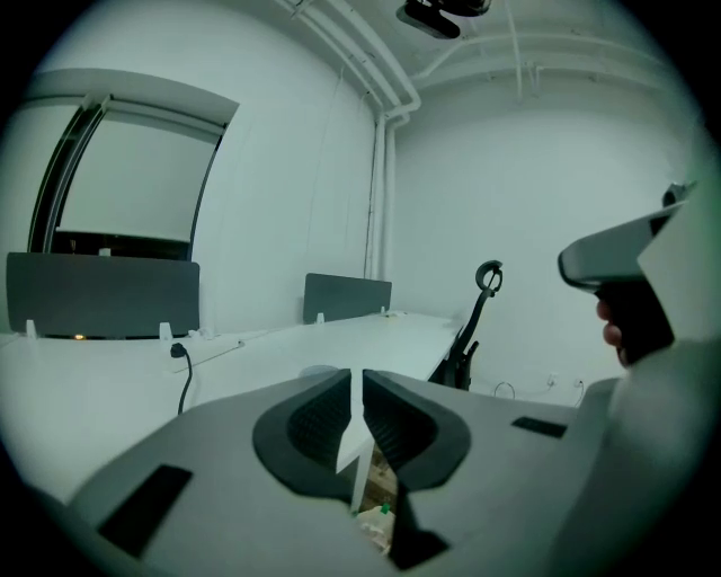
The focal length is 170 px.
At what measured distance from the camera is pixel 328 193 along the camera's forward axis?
956mm

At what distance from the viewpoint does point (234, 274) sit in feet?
1.98

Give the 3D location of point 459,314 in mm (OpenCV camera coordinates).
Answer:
(783, 211, 1228)

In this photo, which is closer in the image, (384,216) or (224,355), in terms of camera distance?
(224,355)

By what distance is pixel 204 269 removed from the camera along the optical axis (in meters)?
0.50

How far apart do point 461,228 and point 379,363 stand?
1.29 m

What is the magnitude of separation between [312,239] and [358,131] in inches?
42.53

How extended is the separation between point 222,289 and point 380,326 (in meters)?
0.76

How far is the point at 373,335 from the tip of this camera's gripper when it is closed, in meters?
0.64

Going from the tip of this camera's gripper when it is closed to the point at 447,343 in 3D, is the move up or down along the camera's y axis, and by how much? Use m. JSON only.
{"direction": "down", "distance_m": 0.180}

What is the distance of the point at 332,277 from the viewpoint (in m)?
0.88

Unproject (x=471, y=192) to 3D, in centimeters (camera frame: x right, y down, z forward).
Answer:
(92.6, -80.2, 115.7)

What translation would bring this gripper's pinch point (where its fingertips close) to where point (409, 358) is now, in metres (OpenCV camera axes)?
(0.145, 0.166, 0.384)

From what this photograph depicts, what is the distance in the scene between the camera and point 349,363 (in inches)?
17.48

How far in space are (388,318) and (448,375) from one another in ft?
1.69

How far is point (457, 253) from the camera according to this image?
48.98 inches

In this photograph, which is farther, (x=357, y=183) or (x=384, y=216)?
(x=384, y=216)

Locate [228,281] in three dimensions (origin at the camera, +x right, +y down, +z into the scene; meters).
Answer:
(-0.529, -0.029, 0.584)

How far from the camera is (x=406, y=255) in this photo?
4.846 feet

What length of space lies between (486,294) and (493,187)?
1.08 m

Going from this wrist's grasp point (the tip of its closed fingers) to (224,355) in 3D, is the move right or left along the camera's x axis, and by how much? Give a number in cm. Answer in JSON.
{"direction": "left", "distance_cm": 37.1}

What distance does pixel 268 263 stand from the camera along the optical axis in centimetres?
71.8

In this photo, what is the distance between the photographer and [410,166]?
4.726 ft

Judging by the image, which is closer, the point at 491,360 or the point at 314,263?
the point at 314,263

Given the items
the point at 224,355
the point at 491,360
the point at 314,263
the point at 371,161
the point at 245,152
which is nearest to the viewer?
the point at 224,355

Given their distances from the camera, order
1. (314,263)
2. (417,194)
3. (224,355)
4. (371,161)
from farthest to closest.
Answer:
(417,194), (371,161), (314,263), (224,355)

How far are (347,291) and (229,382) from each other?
0.75 m
